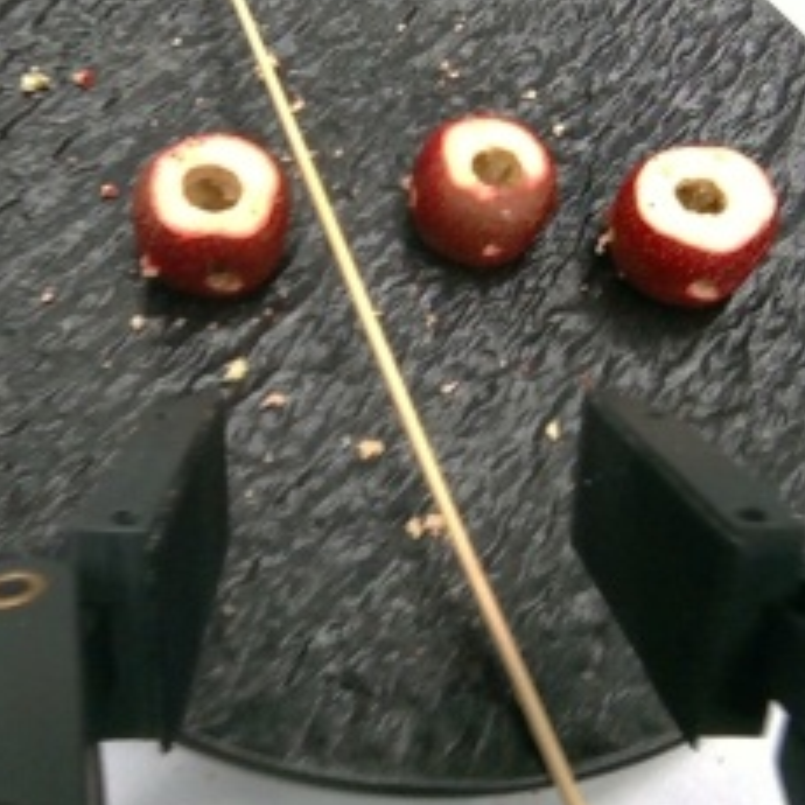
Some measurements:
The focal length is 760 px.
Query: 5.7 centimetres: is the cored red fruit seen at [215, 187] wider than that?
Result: No.
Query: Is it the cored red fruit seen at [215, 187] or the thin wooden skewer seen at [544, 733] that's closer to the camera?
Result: The thin wooden skewer.
